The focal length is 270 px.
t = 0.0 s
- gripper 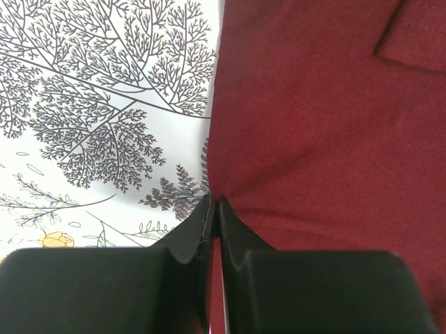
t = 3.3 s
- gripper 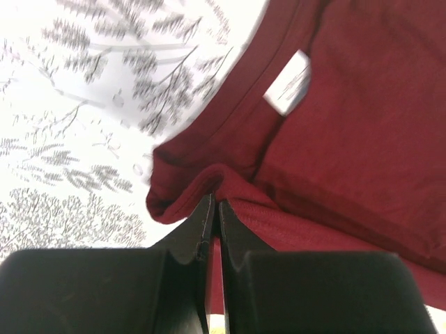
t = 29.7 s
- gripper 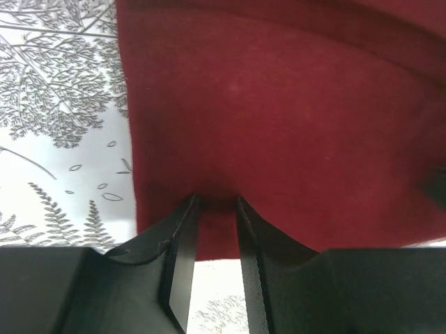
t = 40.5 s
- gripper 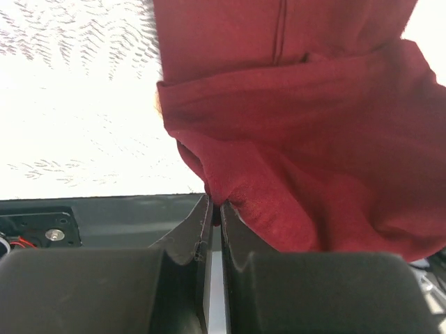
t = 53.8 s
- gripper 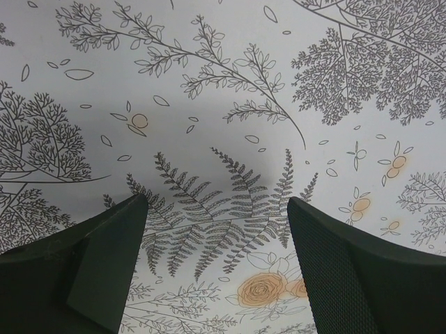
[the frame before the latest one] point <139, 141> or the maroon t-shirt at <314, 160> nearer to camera maroon t-shirt at <314, 160>
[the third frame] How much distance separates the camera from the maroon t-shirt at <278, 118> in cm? 12.9
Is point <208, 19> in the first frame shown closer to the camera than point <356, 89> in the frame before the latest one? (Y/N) Y
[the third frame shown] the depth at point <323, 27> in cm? 11.1
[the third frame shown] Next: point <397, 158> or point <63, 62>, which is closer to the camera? point <63, 62>
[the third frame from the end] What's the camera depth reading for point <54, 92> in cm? 11.0
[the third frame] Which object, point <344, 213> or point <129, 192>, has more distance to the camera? point <344, 213>
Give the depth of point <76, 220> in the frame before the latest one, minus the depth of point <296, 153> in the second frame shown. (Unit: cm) 12.6
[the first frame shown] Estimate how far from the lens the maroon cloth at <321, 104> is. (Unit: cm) 12.5
